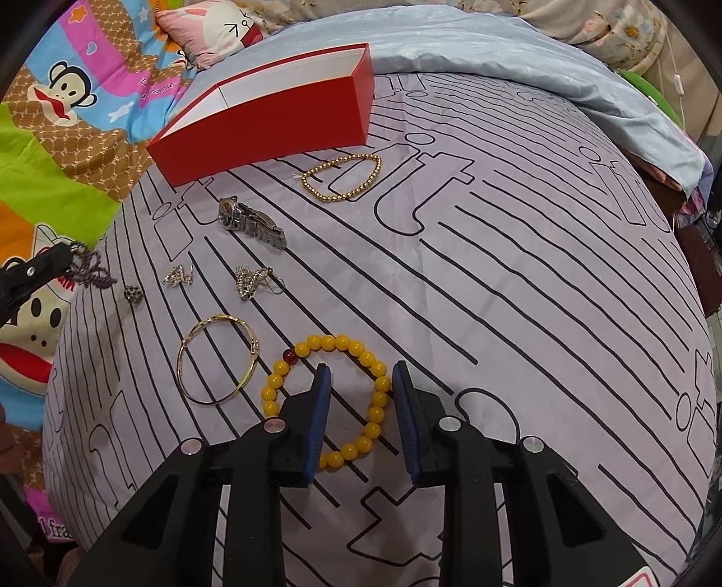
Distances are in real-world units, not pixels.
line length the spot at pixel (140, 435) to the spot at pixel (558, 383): 10 inches
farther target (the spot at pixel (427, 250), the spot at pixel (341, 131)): the spot at pixel (341, 131)
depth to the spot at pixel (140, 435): 5 inches
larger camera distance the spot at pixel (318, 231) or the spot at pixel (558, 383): the spot at pixel (318, 231)
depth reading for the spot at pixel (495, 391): 5 inches
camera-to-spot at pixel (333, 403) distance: 5 inches
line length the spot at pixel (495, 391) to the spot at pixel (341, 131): 9 inches
